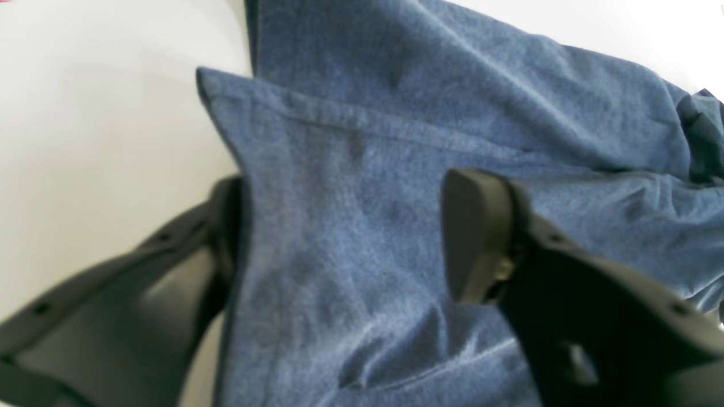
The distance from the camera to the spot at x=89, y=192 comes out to 110 mm.
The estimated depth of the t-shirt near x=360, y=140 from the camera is 125 mm.
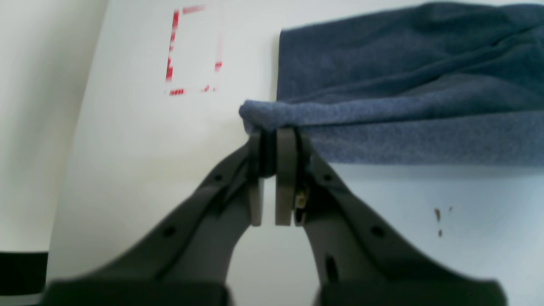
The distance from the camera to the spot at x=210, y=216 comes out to 71 mm.
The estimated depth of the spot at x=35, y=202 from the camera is 447 mm.
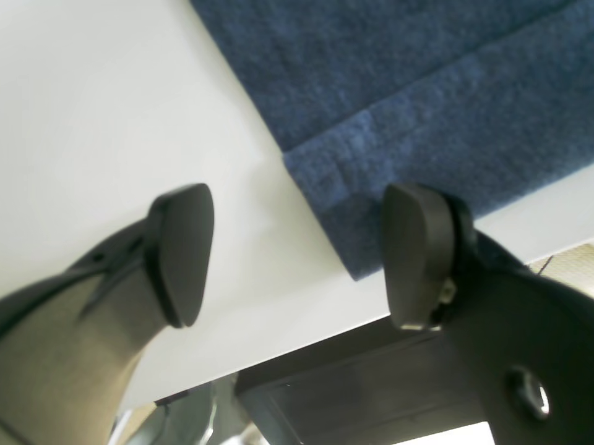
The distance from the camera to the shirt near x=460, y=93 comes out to 102 mm.
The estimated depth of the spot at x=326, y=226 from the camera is 119 mm.
